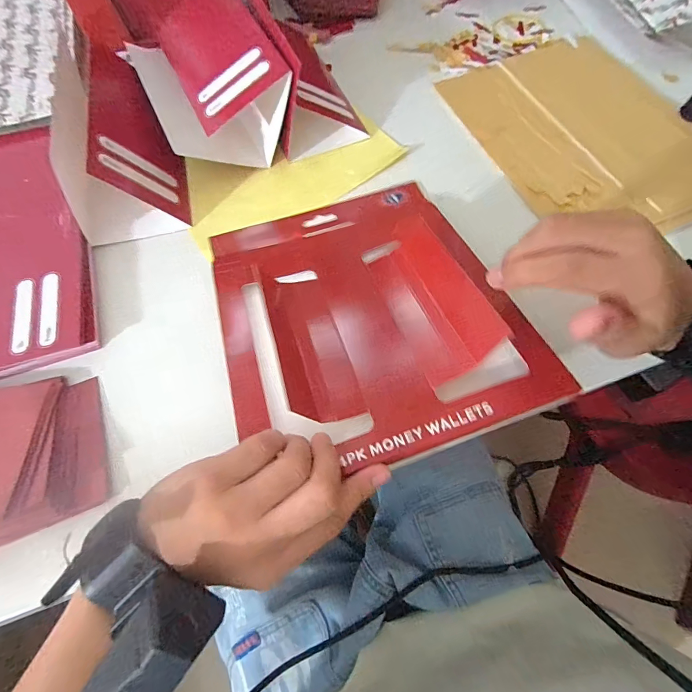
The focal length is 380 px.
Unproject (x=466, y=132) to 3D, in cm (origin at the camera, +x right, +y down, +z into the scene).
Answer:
(11.8, -20.9, 37.3)

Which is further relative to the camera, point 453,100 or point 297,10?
point 297,10

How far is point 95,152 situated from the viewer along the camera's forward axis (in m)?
0.284

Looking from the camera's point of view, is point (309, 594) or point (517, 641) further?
point (309, 594)

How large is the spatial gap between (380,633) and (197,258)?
1.158ft

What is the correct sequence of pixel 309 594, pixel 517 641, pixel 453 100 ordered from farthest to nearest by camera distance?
pixel 453 100 → pixel 309 594 → pixel 517 641

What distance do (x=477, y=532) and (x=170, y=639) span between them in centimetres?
26.8

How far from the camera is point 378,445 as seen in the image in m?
0.211

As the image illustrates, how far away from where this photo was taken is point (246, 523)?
0.171m

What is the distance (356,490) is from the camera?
0.199 m

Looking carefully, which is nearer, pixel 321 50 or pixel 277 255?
pixel 277 255

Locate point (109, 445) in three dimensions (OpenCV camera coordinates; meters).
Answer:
(-0.164, 0.069, 0.264)

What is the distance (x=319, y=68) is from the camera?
0.424 m

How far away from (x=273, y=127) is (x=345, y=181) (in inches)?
3.15

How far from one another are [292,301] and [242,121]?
22.0 centimetres

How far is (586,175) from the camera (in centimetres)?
33.8

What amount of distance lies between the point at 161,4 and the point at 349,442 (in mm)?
491

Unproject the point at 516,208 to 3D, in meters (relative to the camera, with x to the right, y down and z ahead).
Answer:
(0.150, -0.121, 0.334)

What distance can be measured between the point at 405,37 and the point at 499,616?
0.602m

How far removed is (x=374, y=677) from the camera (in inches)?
11.17

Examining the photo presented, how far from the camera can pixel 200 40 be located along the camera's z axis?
42.4cm

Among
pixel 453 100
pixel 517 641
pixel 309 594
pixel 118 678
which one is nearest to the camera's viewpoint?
pixel 118 678

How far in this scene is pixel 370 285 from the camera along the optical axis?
0.941 feet
